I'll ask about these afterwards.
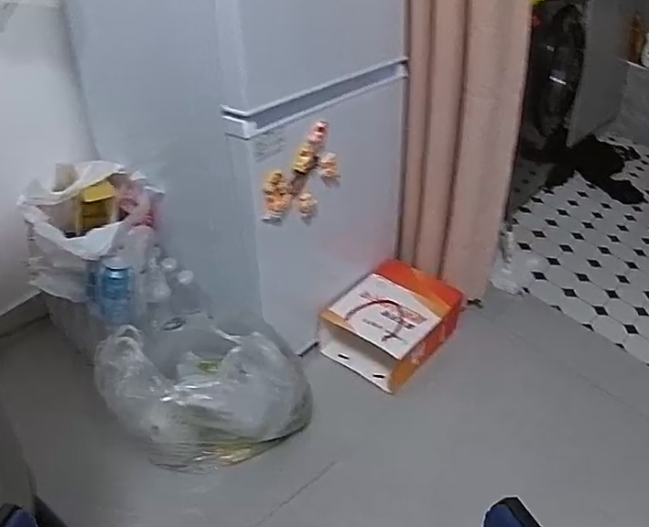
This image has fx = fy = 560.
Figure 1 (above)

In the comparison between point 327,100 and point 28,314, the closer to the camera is point 327,100.
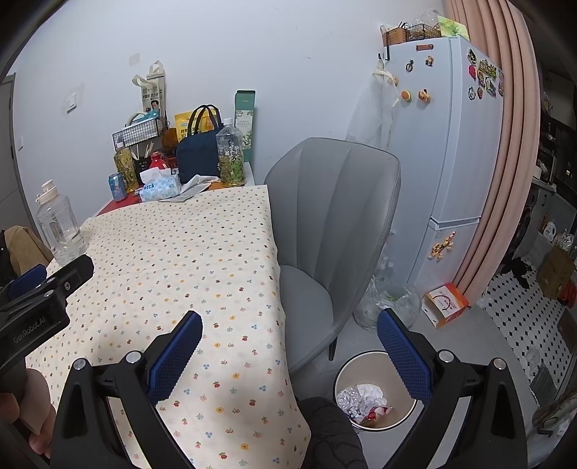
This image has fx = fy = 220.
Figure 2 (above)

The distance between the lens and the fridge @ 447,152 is 660 millimetres.
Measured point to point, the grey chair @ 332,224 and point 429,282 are 821 millimetres apart.
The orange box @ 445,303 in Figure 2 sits 1021 millimetres from the camera.
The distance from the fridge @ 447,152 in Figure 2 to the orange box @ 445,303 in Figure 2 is 839 millimetres.
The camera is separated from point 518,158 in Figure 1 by 1635 millimetres.
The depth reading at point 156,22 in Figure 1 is 837 millimetres.
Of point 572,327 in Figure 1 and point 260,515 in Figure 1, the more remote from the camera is point 572,327 in Figure 1.
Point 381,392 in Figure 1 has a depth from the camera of 1147 millimetres.
